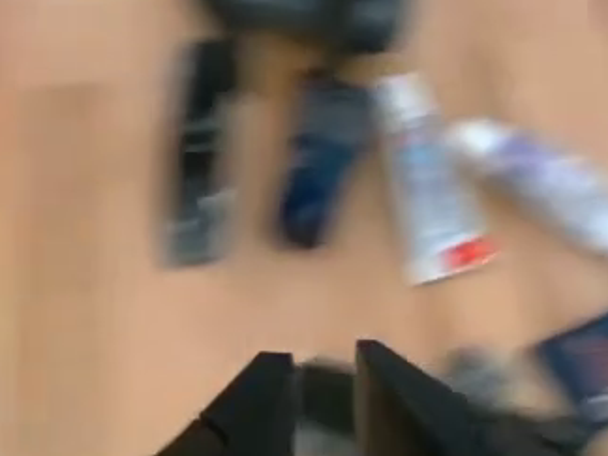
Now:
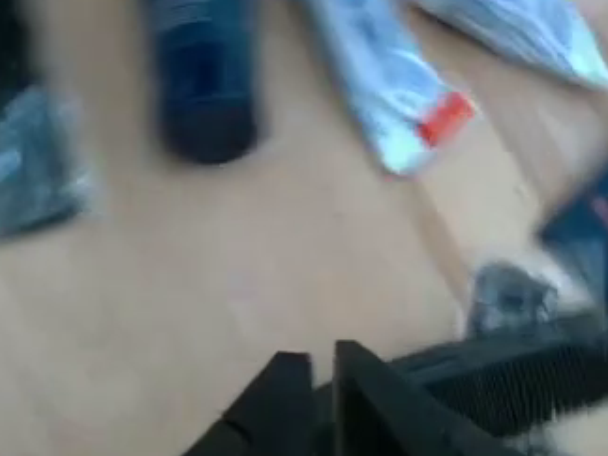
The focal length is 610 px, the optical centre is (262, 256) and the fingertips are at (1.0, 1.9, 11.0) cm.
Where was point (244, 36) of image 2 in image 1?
[333, 180]
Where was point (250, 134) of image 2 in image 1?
[313, 241]
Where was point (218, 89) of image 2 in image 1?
[305, 208]
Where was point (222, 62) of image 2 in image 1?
[315, 193]
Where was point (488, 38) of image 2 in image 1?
[520, 206]
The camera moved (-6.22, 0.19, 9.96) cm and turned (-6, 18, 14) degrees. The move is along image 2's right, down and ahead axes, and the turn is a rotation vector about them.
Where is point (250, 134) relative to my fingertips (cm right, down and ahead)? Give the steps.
Match in image 1: (313, 241)
Lens distortion: small
Without the rotation = (313, 241) rotated by (6, -18, -14) degrees = (107, 187)
Shift in x = 107 - 250 = -143 px
Pixels from centre = 107 - 262 = -155 px
Depth = (focal length * move right - pixels from centre * move ahead) / shift = (610 * (-6.22) - (-155) * 9.96) / (-143) = (-3794.2 - (-1543.8)) / (-143) = -2250.4 / (-143) = 15.7 cm
Right of the camera = (x - centre x) * depth / focal length = (250 - 262) * 15.7 / 610 = -0.3 cm
Down from the camera = (y - centre y) * depth / focal length = (134 - 256) * 15.7 / 610 = -3.1 cm
Offset = (right, down, depth) - fingertips = (-0.3, -3.1, 15.7) - (1.0, 1.9, 11.0) = (-1.3, -5.0, 4.7) cm
If I closed now, would that point be between the fingertips? no
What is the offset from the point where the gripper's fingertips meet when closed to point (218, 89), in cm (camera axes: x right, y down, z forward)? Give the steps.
Match in image 1: (305, 208)
Lens distortion: small
Without the rotation = (305, 208) rotated by (6, -18, -14) degrees = (89, 155)
Shift in x = 89 - 218 = -129 px
Pixels from centre = 89 - 262 = -173 px
Depth = (focal length * move right - pixels from centre * move ahead) / shift = (610 * (-6.22) - (-173) * 9.96) / (-129) = (-3794.2 - (-1723.08)) / (-129) = -2071.12 / (-129) = 16.1 cm
Right of the camera = (x - centre x) * depth / focal length = (218 - 262) * 16.1 / 610 = -1.2 cm
Down from the camera = (y - centre y) * depth / focal length = (89 - 256) * 16.1 / 610 = -4.4 cm
Offset = (right, down, depth) - fingertips = (-1.2, -4.4, 16.1) - (1.0, 1.9, 11.0) = (-2.2, -6.3, 5.1) cm
If I closed now, would that point be between the fingertips? no
